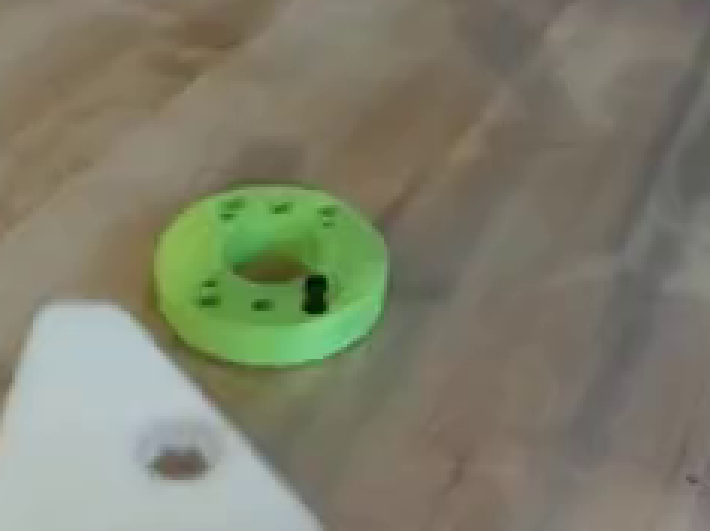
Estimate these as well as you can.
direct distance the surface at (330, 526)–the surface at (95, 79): 29.9 centimeters
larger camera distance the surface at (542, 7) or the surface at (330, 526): the surface at (542, 7)
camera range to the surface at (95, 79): 55.9 centimeters
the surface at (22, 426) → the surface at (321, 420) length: 28.3 centimeters
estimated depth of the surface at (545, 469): 37.7 centimeters
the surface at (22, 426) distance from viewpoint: 10.9 centimeters
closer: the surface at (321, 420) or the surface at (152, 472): the surface at (152, 472)
